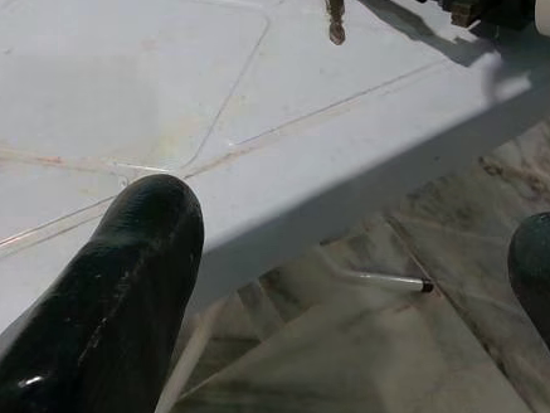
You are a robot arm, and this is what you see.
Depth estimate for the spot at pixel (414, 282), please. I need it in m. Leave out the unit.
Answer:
0.924
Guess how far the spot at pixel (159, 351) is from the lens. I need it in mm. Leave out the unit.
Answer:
80
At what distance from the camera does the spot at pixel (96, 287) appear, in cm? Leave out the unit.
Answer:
6.6
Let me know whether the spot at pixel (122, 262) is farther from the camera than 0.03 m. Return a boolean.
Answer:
True
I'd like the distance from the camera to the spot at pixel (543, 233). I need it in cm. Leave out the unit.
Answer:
8.8
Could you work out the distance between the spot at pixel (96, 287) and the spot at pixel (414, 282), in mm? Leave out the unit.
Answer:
912
